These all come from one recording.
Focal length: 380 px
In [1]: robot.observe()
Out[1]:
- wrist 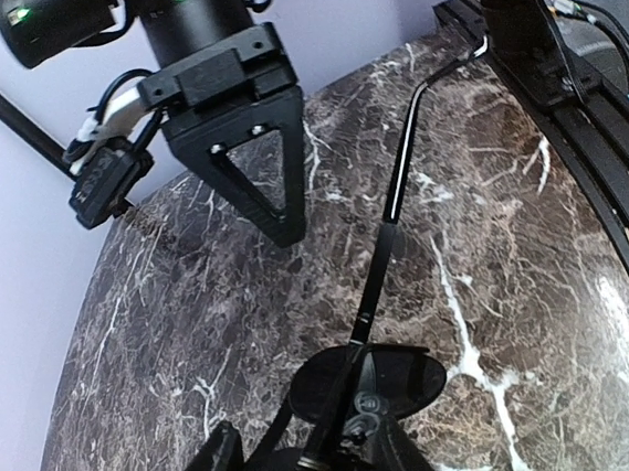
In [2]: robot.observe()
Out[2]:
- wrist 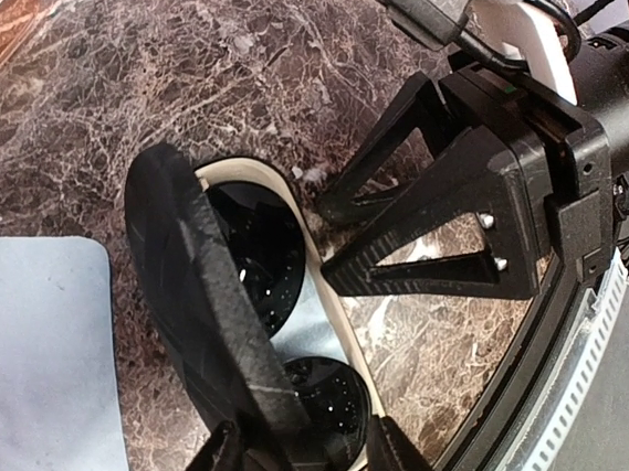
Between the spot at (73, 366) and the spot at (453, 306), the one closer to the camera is the spot at (73, 366).
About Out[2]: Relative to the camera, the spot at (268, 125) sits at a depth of 18 centimetres.
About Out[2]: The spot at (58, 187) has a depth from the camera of 14 centimetres.
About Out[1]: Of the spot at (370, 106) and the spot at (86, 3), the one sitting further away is the spot at (370, 106).
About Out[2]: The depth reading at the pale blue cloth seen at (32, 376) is 13 centimetres.
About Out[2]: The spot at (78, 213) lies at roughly 14 centimetres from the camera.
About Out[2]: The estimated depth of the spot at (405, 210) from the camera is 12 centimetres.
